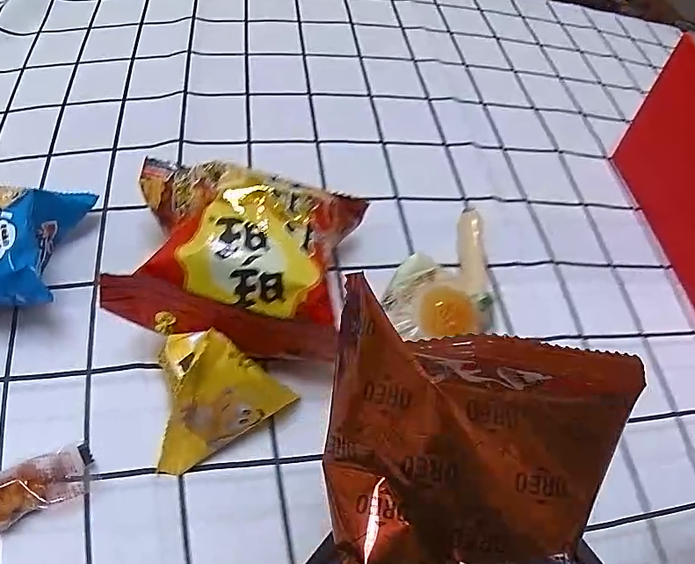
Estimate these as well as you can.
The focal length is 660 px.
The red-yellow bag at 246,255 lies at roughly 23.3 cm from the camera.
The camera is separated from the surface at 397,34 by 46.0 cm.
In this photo, of the small orange sweet at 13,492 and the surface at 314,85, the one closer to the camera is the small orange sweet at 13,492.
The distance between the lens and the yellow pack at 215,400 is 22.3 cm.
Looking at the blue pack at 4,246 and the brown Oreo bag at 474,488, the one further back is the blue pack.
As the crow flies, the blue pack at 4,246 to the red-yellow bag at 246,255 is 10.6 cm.
